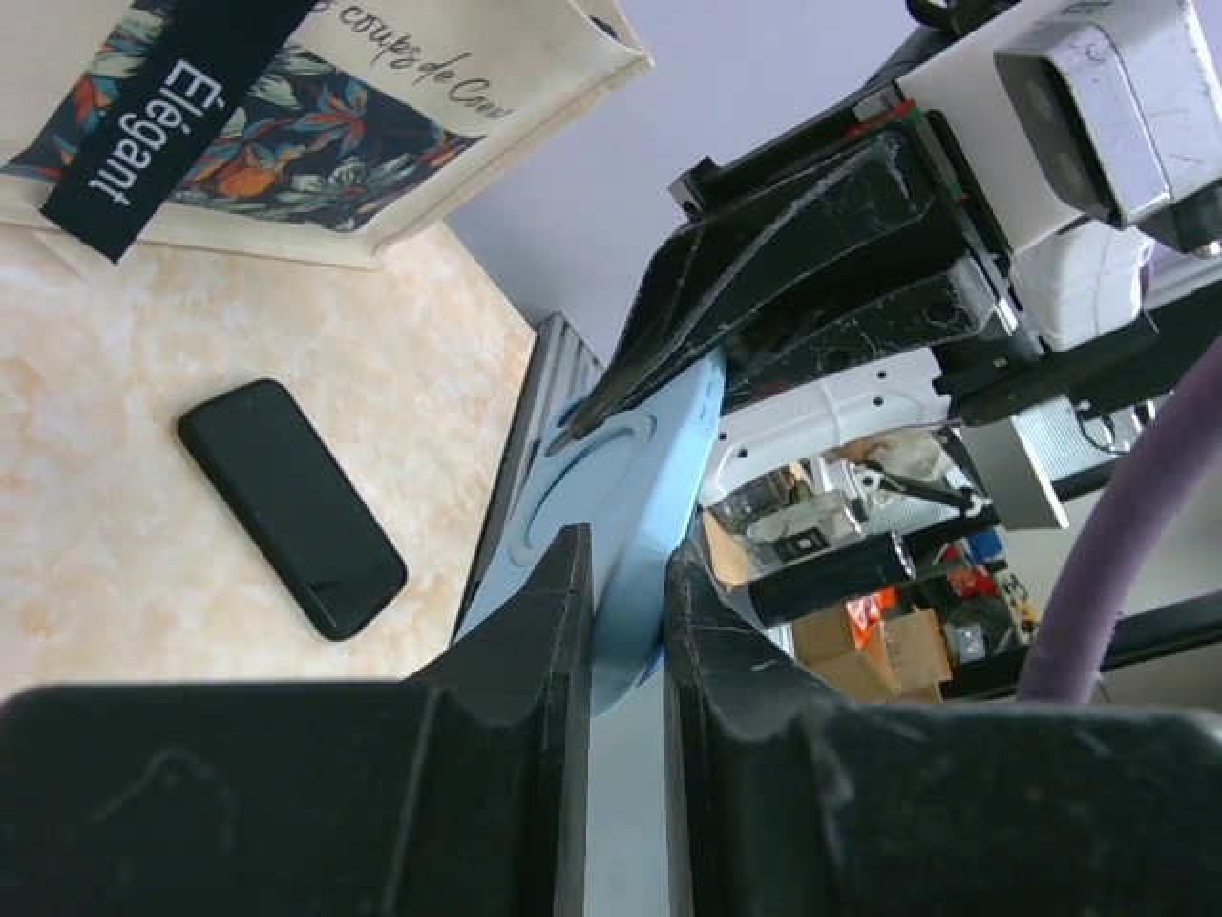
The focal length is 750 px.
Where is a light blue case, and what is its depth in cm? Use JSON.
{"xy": [631, 478], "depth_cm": 18.0}
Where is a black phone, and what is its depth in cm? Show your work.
Pixel: (252, 440)
Opposite edges: (220, 396), (375, 613)
Size in the image = sqrt((375 - 220)^2 + (613 - 396)^2) = 267 px
True size: about 15.0 cm
Depth = focal length * true size / size in the image = 750 * 15.0 / 267 = 42.1 cm
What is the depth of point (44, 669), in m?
0.29
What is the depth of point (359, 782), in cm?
3.2
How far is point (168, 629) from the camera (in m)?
0.34
